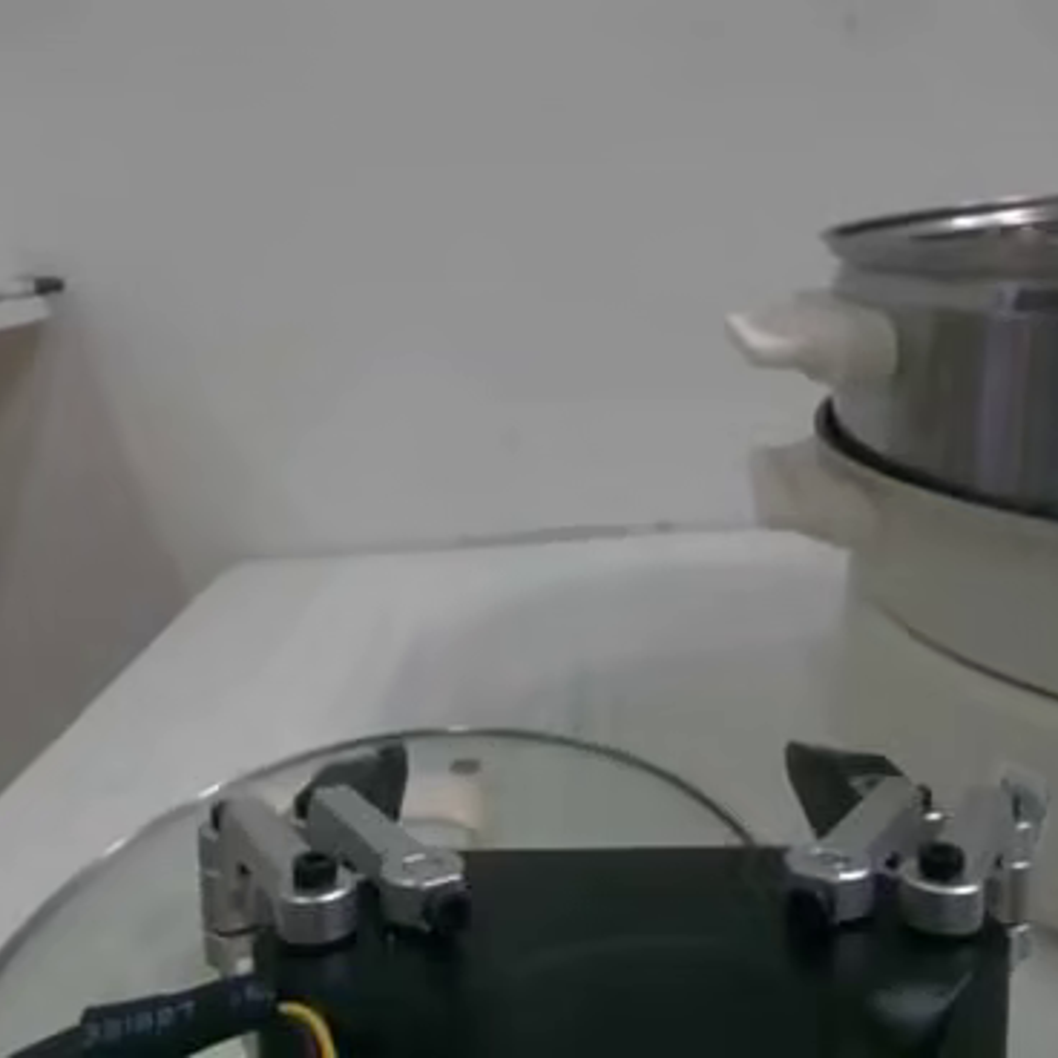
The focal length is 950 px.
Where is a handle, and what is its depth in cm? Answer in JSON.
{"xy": [817, 334], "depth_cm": 30.0}
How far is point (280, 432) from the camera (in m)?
0.698
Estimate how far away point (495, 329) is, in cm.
66.1
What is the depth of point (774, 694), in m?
0.467
